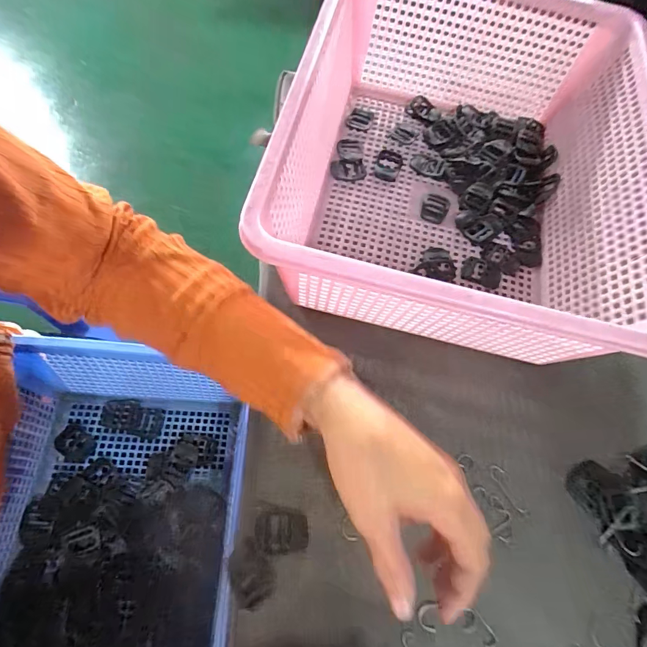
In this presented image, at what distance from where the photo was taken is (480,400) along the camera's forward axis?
34.1 cm

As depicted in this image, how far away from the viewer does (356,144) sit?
0.46 m

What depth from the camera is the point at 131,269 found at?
0.25m

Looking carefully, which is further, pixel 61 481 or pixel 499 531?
pixel 61 481

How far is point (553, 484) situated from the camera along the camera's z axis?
0.32m

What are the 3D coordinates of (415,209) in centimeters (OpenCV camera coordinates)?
(10.1, -12.5, 42.5)

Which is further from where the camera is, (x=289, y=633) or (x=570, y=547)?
(x=570, y=547)

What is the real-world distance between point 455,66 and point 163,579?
2.124 feet

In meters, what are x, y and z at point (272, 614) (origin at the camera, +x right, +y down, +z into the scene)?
(-0.035, 0.200, 0.267)

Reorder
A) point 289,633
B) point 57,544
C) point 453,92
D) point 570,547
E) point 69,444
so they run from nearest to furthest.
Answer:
1. point 289,633
2. point 570,547
3. point 57,544
4. point 69,444
5. point 453,92

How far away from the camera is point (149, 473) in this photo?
0.40 metres

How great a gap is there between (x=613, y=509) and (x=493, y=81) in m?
0.48

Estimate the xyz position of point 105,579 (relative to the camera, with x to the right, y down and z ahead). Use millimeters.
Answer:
(-204, 240, 364)

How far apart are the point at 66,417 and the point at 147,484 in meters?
0.12

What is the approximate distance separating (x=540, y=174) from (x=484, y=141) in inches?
2.97

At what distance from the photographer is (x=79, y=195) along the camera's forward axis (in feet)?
0.78

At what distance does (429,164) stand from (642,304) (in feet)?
0.87

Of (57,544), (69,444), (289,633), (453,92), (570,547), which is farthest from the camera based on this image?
(453,92)

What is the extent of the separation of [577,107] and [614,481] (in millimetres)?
410

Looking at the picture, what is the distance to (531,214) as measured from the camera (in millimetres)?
434

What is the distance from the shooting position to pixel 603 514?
0.31 m

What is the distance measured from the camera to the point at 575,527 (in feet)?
1.01

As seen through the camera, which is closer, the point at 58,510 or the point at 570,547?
the point at 570,547
